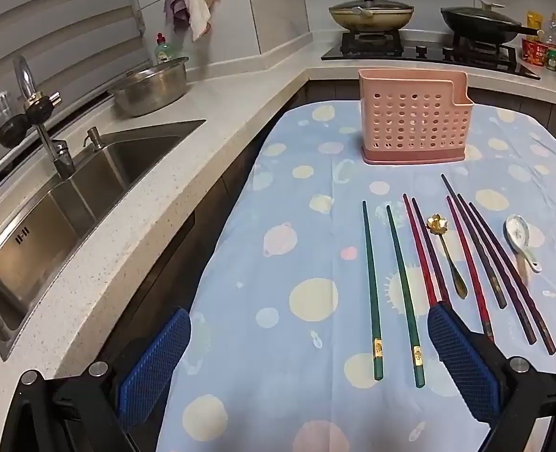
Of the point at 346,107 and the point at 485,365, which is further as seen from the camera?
the point at 346,107

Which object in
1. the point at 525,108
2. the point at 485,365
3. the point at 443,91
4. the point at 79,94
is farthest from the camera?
the point at 79,94

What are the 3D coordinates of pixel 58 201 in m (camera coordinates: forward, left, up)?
(0.589, 0.566, 0.057)

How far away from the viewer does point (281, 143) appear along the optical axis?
54.8cm

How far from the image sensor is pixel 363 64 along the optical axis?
2.406 ft

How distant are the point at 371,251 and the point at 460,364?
25.2 cm

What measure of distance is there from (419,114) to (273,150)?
0.889 feet

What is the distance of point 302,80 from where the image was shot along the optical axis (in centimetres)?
75.6

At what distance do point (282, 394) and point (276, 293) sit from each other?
0.365ft

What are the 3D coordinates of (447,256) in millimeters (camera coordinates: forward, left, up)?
(293, -193, -36)

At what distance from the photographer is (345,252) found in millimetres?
329

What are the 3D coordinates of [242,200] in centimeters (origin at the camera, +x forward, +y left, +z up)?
(43.6, 5.4, 3.8)

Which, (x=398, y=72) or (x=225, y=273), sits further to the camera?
(x=398, y=72)

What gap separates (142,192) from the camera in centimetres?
40.1

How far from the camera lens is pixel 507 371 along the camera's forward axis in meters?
0.056

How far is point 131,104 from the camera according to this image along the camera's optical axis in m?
0.724

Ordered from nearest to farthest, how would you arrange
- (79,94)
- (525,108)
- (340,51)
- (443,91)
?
(443,91) → (525,108) → (79,94) → (340,51)

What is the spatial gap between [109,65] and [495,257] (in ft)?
3.720

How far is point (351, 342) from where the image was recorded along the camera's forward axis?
0.820 ft

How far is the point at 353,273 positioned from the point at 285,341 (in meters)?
0.105

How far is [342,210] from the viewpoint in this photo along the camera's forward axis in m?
0.379

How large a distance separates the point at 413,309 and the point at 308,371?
0.388 ft
